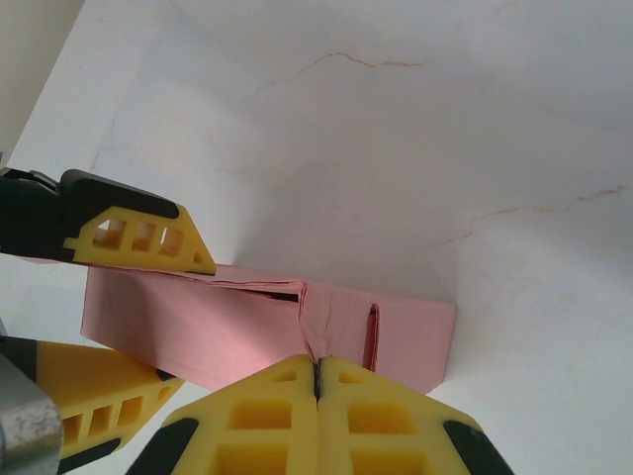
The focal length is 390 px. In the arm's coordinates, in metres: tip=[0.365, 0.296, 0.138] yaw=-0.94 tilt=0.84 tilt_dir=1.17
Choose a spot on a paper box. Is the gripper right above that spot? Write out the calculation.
Paper box: at (198, 322)
Going straight down, the gripper lands at: (391, 361)
Offset right in the image ≈ -0.058 m
Offset up in the image ≈ 0.012 m
Image right, in the arm's axes = (cos(yaw), sin(yaw)) = (cos(-0.94), sin(-0.94)) = (0.590, -0.808)
Image up, in the arm's axes = (-sin(yaw), cos(yaw)) = (0.808, 0.590)
Move = offset right × image right + offset up × image up = -0.058 × (0.590, -0.808) + 0.012 × (0.808, 0.590) = (-0.025, 0.054) m
Goal = tip + move = (0.365, 0.296) + (-0.025, 0.054) = (0.340, 0.350) m
Length of the move = √((-0.025)² + 0.054²) = 0.060 m
Lined up (within 0.02 m)? 0.060 ≥ 0.02, so no
